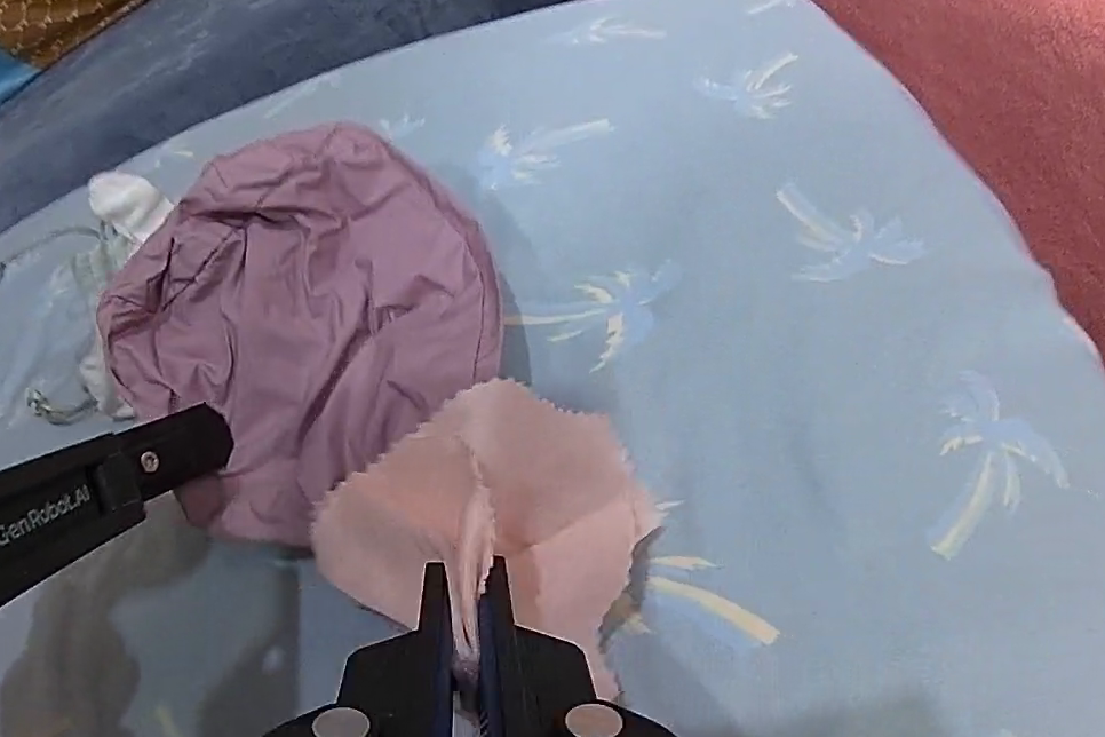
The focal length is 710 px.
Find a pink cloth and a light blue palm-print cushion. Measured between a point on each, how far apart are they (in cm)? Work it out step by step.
Pink cloth: at (509, 476), depth ≈ 14.7 cm
Light blue palm-print cushion: at (916, 569), depth ≈ 13.4 cm
Gap across the image ≈ 9.5 cm
Depth gap = 14.7 − 13.4 = 1.3 cm
Straight-line distance = √(gap across the image² + depth gap²) = √(9.5² + 1.3²) = 9.6 cm
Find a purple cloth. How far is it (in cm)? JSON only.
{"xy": [319, 295], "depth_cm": 20.4}
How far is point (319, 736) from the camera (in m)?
0.076
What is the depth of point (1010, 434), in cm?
14.1
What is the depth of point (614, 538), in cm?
15.0
